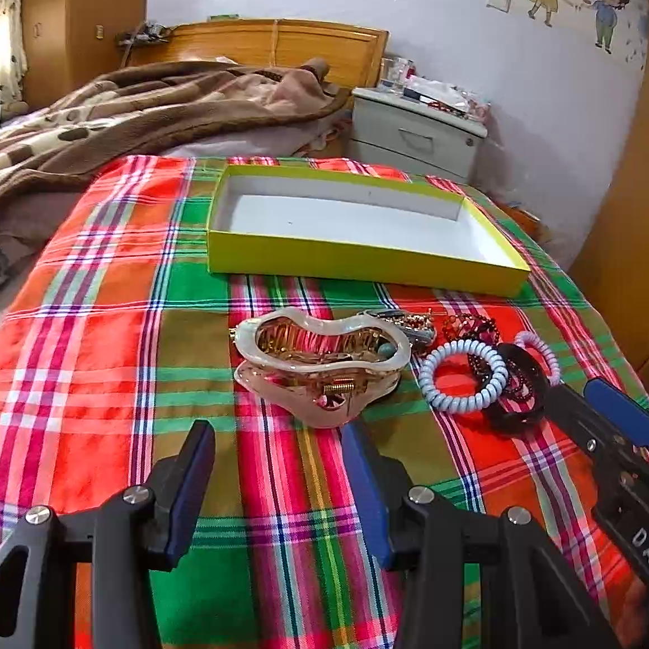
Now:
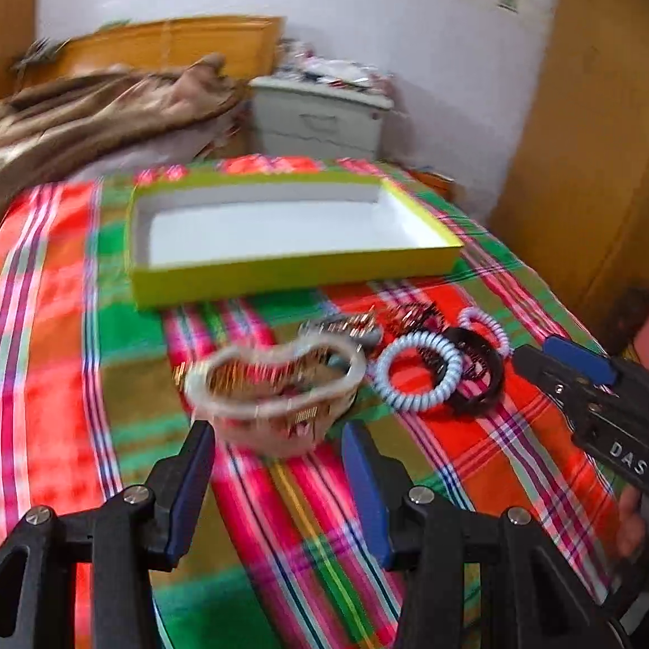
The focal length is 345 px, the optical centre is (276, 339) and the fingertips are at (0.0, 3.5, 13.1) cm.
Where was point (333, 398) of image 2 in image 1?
[371, 375]
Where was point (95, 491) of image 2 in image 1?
[127, 415]
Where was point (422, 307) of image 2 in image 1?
[480, 320]
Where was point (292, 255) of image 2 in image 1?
[364, 247]
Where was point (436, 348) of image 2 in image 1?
[485, 356]
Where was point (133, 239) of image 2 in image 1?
[217, 210]
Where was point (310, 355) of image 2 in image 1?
[359, 336]
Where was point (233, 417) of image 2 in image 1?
[273, 372]
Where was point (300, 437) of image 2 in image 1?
[334, 410]
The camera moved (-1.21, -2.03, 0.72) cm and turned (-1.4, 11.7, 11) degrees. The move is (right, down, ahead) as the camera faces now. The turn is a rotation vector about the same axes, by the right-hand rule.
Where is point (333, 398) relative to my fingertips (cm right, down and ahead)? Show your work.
In image 1: (371, 375)
Lens distortion: small
Corrected for the turn = (371, 375) rotated by (1.4, -11.7, -11) degrees = (303, 354)
Disparity in y = 354 - 398 = -44 px
Pixels from centre = 354 - 339 = 15 px
Depth = (focal length * move down - pixels from centre * move ahead) / disparity = (345 * (-2.03) - 15 * 0.72) / (-44) = (-700.35 - 10.8) / (-44) = -711.15 / (-44) = 16.2 cm
Right of the camera = (x - centre x) * depth / focal length = (333 - 276) * 16.2 / 345 = 2.7 cm
Down from the camera = (y - centre y) * depth / focal length = (398 - 339) * 16.2 / 345 = 2.8 cm
Offset = (right, down, depth) - fingertips = (2.7, 2.8, 16.2) - (0.0, 3.5, 13.1) = (2.7, -0.7, 3.1) cm
If I closed now, would that point be between the fingertips? no
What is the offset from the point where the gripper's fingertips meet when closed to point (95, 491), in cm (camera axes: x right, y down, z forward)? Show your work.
In image 1: (127, 415)
Lens distortion: too large to triangulate
Depth ≈ 13.7 cm
Right of the camera ≈ -8.7 cm
Down from the camera ≈ 7.3 cm
Offset = (right, down, depth) - fingertips = (-8.7, 7.3, 13.7) - (0.0, 3.5, 13.1) = (-8.7, 3.8, 0.6) cm
If I closed now, would that point be between the fingertips? no
